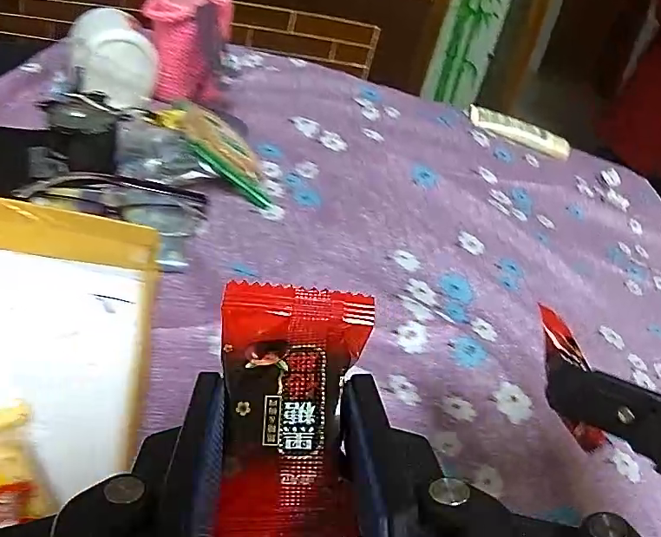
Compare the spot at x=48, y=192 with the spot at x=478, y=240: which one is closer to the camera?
the spot at x=48, y=192
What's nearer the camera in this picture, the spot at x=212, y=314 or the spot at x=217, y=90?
the spot at x=212, y=314
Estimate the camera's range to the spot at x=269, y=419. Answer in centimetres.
about 11.3 centimetres
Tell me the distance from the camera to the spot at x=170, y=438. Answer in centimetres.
about 9.5 centimetres
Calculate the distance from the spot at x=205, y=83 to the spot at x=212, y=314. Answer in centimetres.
about 27.1 centimetres
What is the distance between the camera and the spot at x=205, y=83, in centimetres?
about 48.1 centimetres
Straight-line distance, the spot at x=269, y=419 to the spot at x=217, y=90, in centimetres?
about 49.2 centimetres
